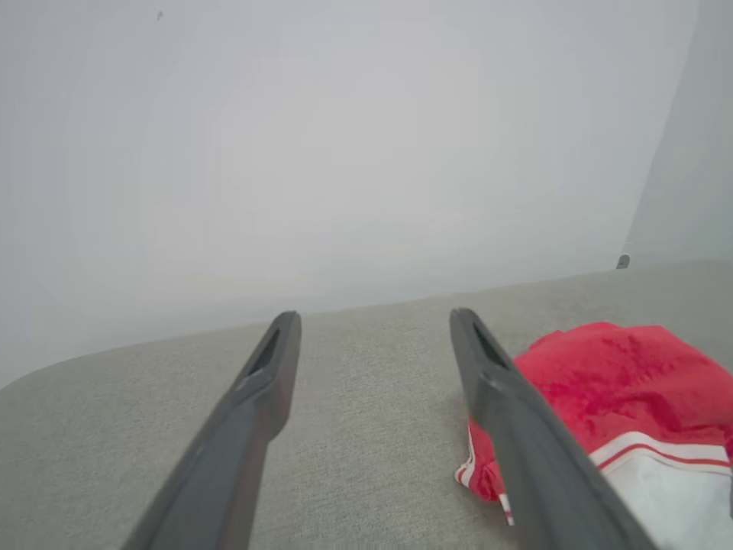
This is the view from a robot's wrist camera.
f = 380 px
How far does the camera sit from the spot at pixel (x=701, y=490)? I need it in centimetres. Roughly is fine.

~21 cm

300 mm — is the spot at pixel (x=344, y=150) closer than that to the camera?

No

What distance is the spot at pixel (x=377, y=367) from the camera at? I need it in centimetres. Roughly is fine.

~37 cm

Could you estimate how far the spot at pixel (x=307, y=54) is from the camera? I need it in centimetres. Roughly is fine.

~44 cm

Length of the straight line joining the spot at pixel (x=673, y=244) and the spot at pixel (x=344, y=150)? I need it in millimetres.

~773 mm

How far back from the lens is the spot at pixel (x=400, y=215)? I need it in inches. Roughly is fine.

~23 in

